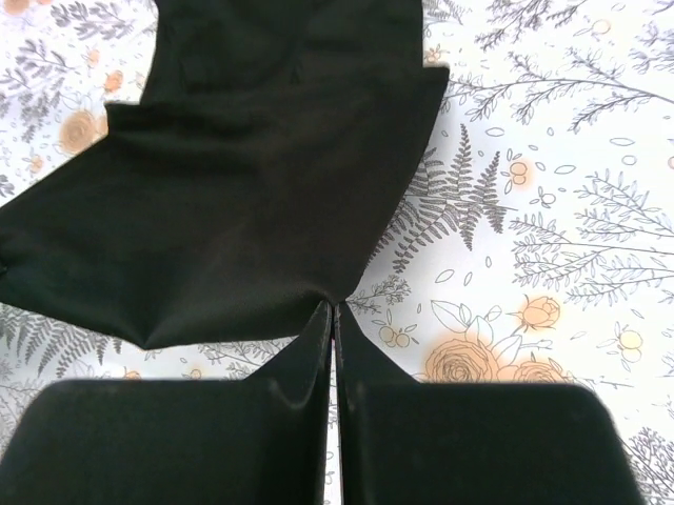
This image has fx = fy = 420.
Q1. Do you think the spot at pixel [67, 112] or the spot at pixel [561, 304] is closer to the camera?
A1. spot at pixel [561, 304]

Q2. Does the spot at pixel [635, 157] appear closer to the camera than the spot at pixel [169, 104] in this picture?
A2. yes

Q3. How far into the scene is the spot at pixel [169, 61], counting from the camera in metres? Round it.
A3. 0.33

